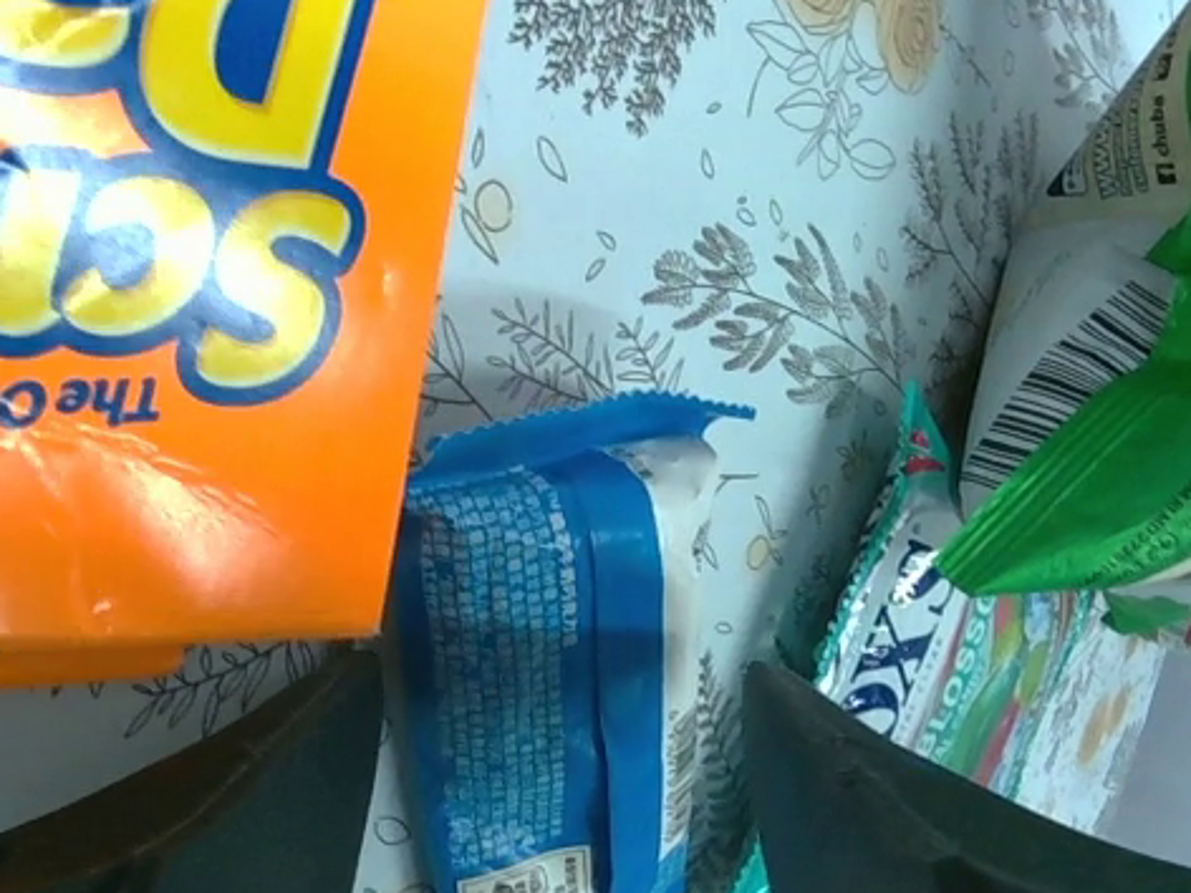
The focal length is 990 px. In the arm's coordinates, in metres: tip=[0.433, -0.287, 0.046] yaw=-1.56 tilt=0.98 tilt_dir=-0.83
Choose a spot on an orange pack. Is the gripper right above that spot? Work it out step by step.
Orange pack: pixel (117, 198)
Where the gripper would land: (556, 681)
Error right in the picture ≈ -0.066 m
Error up in the picture ≈ 0.065 m
Picture right, in the arm's axes = (cos(yaw), sin(yaw)) = (cos(-1.56), sin(-1.56)) = (0.011, -1.000)
Picture up, in the arm's axes = (-sin(yaw), cos(yaw)) = (1.000, 0.011)
Move = error right * picture right + error up * picture up = -0.066 * (0.011, -1.000) + 0.065 * (1.000, 0.011) = (0.064, 0.067) m
New position = tip + move = (0.433, -0.287) + (0.064, 0.067) = (0.497, -0.220) m
Length of the move = sqrt(0.064^2 + 0.067^2) = 0.093 m
Lined up (within 0.02 m)? 0.093 >= 0.02, so no
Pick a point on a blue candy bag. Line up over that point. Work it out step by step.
Blue candy bag: pixel (548, 528)
Where the gripper would land: (556, 681)
Error right in the picture ≈ -0.005 m
Error up in the picture ≈ 0.025 m
Picture right, in the arm's axes = (cos(yaw), sin(yaw)) = (cos(-1.56), sin(-1.56)) = (0.011, -1.000)
Picture up, in the arm's axes = (-sin(yaw), cos(yaw)) = (1.000, 0.011)
Move = error right * picture right + error up * picture up = -0.005 * (0.011, -1.000) + 0.025 * (1.000, 0.011) = (0.025, 0.005) m
New position = tip + move = (0.433, -0.287) + (0.025, 0.005) = (0.458, -0.282) m
Length of the move = sqrt(0.025^2 + 0.005^2) = 0.025 m
Lined up before moving (within 0.02 m)? 0.025 >= 0.02, so no
